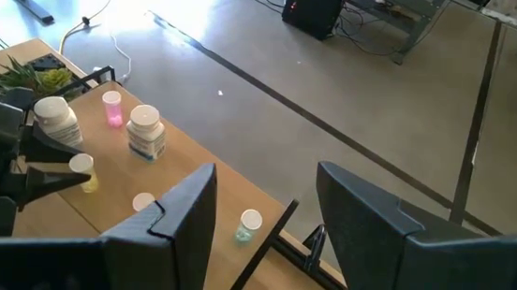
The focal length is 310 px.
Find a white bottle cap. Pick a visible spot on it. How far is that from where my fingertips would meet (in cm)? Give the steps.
Where the fingertips would meet: at (271, 174), depth ≈ 10.9 cm
White bottle cap: at (144, 113), depth ≈ 42.7 cm
Forward = object depth - fingertip depth = 42.7 - 10.9 = 31.8 cm
Right of the fingertips ≈ -14.7 cm
Down from the fingertips ≈ -3.1 cm
Distance = sqrt(forward^2 + right^2 + down^2) = sqrt(31.8^2 + (-14.7)^2 + (-3.1)^2) = 35.2 cm
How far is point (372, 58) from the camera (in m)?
2.76
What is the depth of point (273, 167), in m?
1.76
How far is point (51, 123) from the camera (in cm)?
40.5
